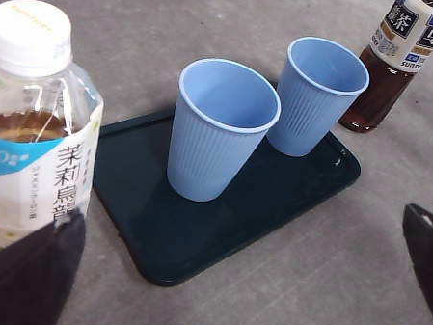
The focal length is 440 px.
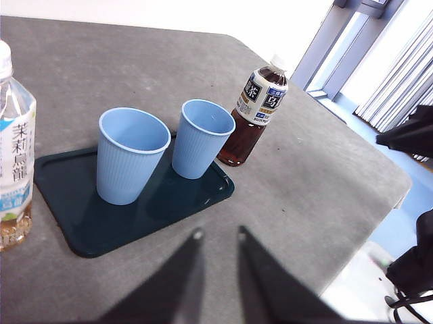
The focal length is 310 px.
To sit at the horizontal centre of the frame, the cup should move right.
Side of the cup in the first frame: right.
